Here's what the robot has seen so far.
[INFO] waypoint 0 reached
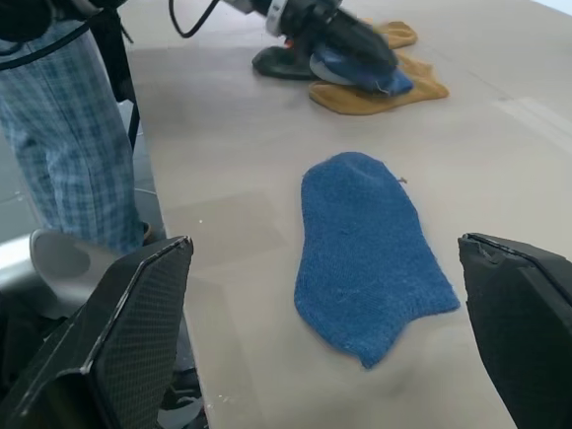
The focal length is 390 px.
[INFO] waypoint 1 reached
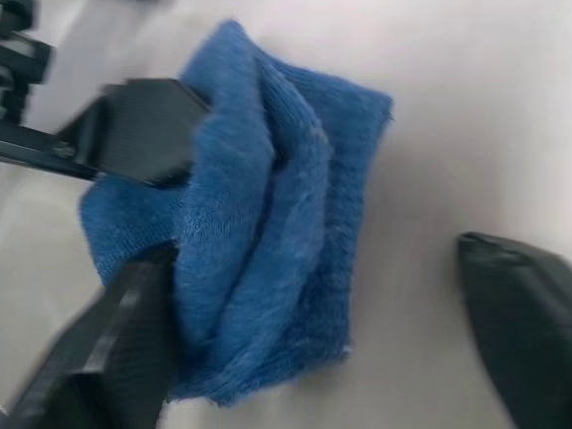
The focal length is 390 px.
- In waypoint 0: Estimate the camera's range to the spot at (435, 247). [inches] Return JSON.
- {"answer_in": 9.5}
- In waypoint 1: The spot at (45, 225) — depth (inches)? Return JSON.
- {"answer_in": 6.3}
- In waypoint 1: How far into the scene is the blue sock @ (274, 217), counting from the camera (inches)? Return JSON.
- {"answer_in": 3.2}
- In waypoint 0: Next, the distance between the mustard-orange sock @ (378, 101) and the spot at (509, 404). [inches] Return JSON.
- {"answer_in": 13.0}
